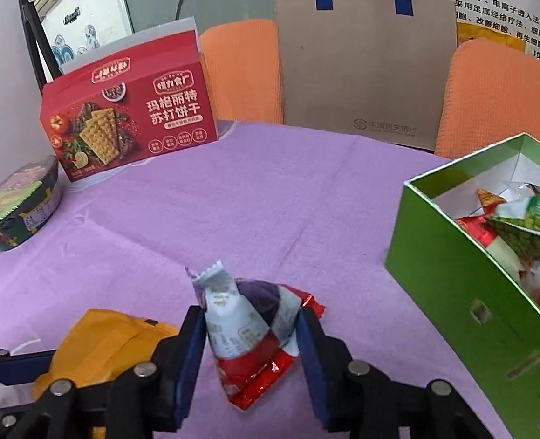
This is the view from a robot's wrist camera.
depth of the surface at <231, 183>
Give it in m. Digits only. 0.274
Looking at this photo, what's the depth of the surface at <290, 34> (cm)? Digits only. 57.4
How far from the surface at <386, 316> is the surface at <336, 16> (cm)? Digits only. 62.2
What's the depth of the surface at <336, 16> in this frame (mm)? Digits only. 505
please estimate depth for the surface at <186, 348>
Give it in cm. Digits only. 8.6
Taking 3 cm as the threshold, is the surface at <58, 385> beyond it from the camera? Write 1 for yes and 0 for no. 1
